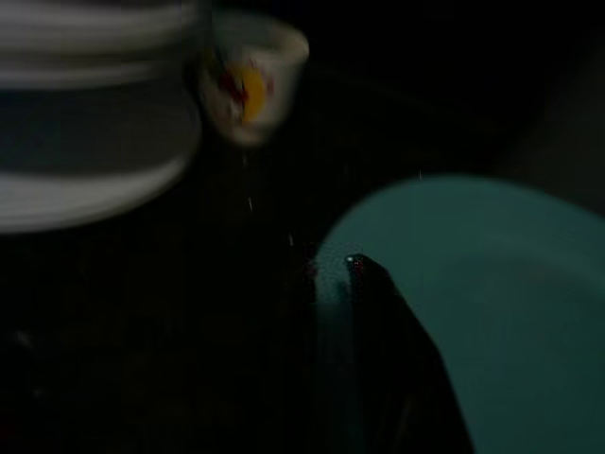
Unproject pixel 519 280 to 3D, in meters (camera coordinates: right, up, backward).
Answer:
(0.098, -0.025, -0.170)

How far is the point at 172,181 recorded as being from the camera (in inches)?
10.53

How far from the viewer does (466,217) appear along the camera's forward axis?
0.584 feet

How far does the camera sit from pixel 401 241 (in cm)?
15.7

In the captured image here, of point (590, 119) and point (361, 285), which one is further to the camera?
point (590, 119)

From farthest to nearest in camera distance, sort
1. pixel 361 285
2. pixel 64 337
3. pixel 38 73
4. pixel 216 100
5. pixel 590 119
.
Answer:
1. pixel 216 100
2. pixel 590 119
3. pixel 64 337
4. pixel 38 73
5. pixel 361 285

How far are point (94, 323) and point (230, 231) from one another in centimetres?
10.0

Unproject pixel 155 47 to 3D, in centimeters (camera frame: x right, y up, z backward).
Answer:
(-6.6, 8.1, -17.4)

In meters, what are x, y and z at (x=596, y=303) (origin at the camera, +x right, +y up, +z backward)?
(0.135, -0.035, -0.172)

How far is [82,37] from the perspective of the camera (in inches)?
5.86

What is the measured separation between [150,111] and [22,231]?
0.130m

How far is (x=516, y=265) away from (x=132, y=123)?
0.866 ft

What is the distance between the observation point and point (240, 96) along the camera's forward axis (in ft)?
0.982

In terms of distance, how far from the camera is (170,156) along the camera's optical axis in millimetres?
274

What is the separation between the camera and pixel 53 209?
214 mm

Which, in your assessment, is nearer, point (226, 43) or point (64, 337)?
point (64, 337)

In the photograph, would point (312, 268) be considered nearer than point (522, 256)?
Yes

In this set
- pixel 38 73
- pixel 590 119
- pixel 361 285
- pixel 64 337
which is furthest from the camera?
pixel 590 119

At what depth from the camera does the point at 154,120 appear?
292 millimetres

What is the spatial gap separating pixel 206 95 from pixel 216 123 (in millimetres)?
24

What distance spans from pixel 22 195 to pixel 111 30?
11.5cm

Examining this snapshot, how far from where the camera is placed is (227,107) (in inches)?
12.13
